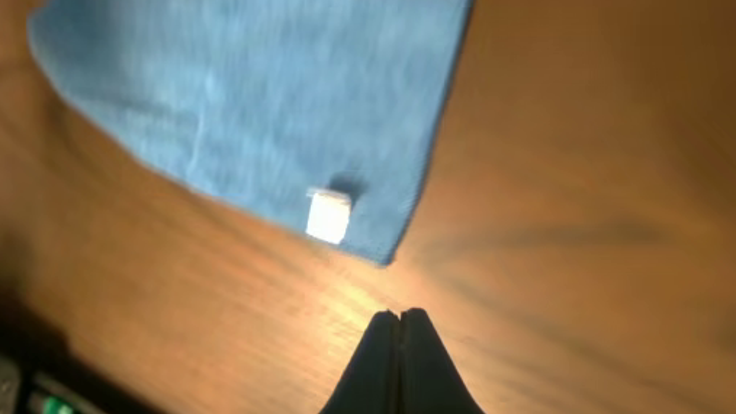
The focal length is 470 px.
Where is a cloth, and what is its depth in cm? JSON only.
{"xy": [247, 35], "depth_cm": 27.8}
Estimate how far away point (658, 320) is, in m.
0.20
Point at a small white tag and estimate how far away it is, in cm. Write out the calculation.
Location: (331, 204)
Edge pixels: (327, 241), (330, 190)
Apparent span = sqrt((330 - 327)^2 + (241 - 190)^2) = 51 px
Physical span ≈ 2.8 cm
Distance = focal length * physical span / apparent span = 470 * 2.8 / 51 = 25.8 cm
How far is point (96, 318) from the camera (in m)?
0.33
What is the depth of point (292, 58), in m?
0.26
